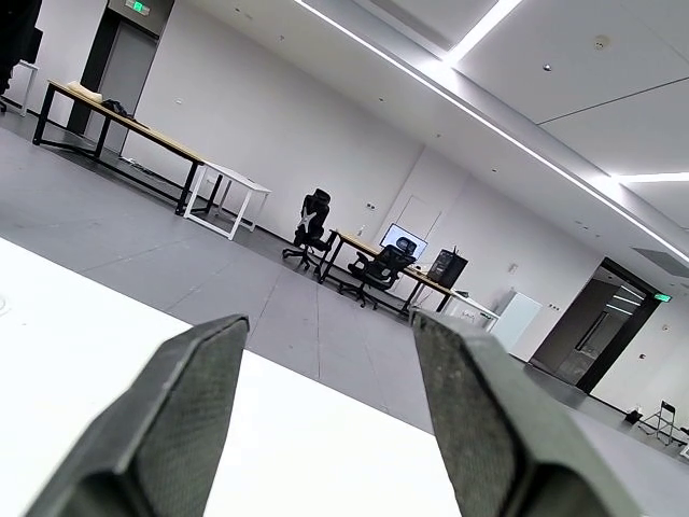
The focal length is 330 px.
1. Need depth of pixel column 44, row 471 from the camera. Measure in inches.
7.6 in
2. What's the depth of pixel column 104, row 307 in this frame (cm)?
34.7 cm
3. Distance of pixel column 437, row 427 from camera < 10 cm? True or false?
true
